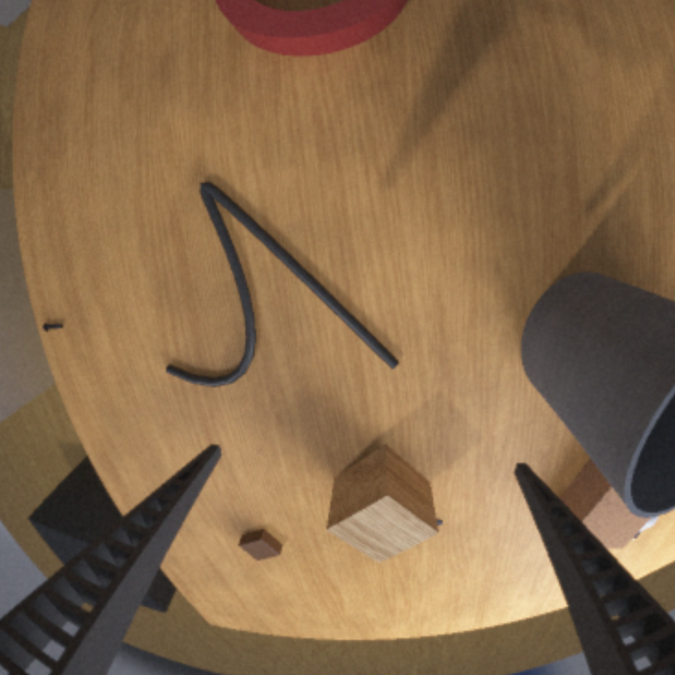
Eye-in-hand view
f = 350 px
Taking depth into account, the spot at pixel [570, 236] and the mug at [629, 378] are 0.107 m apart.
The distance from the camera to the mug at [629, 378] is 0.094 m.
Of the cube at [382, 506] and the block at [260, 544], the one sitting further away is the block.
